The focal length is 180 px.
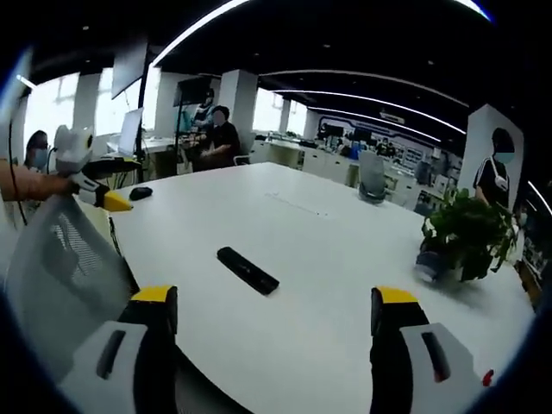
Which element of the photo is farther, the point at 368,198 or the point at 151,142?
the point at 151,142

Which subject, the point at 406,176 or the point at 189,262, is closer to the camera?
the point at 189,262

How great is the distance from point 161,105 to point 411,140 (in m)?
6.86

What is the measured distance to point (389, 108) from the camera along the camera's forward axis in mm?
3778

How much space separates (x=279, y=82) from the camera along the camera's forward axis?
4.18 meters

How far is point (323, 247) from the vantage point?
0.47 metres

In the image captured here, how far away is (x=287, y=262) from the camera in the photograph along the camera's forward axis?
40.5 cm

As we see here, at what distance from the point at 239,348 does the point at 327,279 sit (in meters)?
0.24

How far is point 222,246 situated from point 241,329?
0.23m

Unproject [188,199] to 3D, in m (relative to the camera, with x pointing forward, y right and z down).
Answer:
(0.631, -0.322, -0.028)

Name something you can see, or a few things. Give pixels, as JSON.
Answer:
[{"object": "potted green plant", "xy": [466, 228]}]

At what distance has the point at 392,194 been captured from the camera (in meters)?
2.17

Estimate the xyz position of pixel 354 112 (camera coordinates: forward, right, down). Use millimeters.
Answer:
(4657, 2457, -2908)

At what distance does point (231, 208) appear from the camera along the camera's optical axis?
2.027 feet

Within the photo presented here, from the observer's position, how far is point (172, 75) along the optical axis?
3.24 meters

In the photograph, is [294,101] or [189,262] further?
[294,101]

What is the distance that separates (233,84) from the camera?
3469mm

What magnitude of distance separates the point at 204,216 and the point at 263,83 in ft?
17.08
